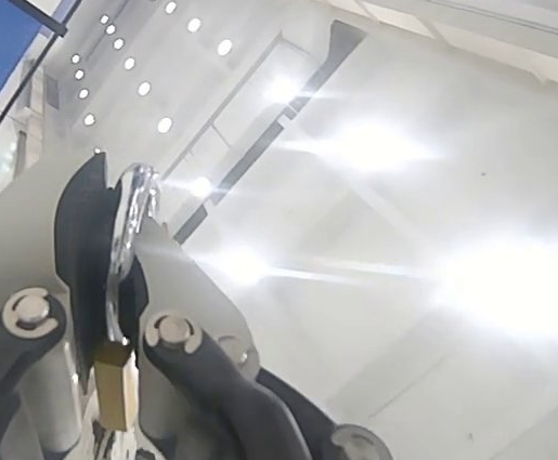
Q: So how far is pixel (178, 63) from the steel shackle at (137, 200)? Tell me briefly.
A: The distance is about 6.90 metres.
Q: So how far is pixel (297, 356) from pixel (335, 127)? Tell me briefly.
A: The distance is about 2.30 metres.
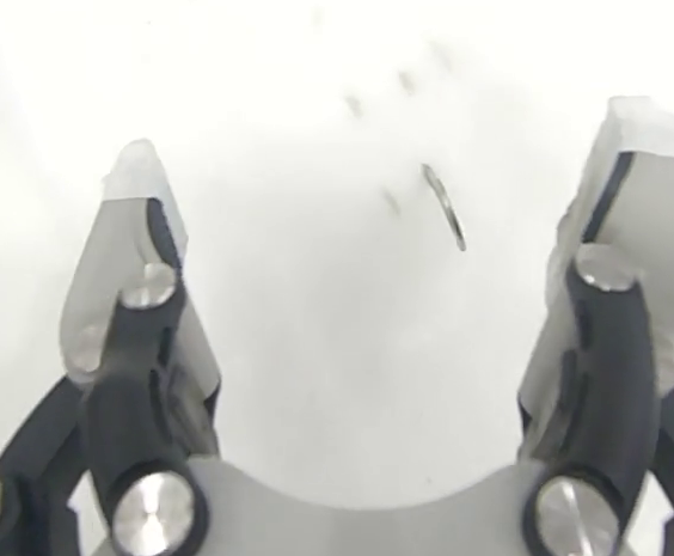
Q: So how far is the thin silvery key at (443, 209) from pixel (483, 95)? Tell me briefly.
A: The distance is about 0.04 metres.
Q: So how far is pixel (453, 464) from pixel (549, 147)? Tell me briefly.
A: The distance is about 0.09 metres.
